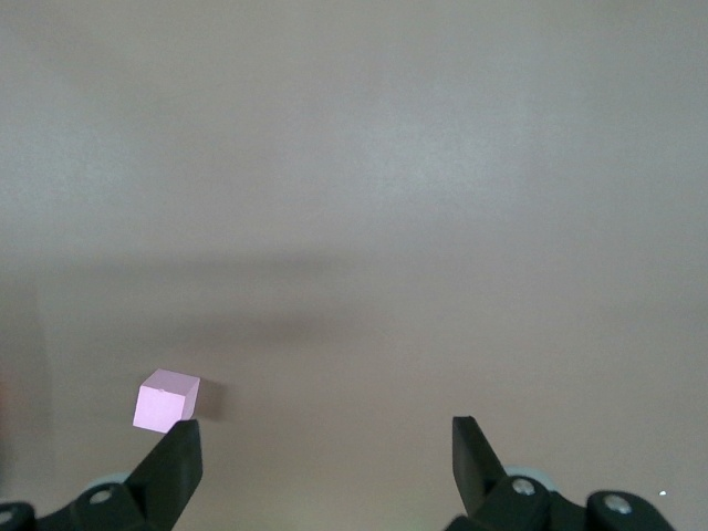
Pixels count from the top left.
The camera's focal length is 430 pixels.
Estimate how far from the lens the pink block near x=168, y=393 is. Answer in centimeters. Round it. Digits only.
56
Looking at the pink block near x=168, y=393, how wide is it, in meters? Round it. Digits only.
0.07
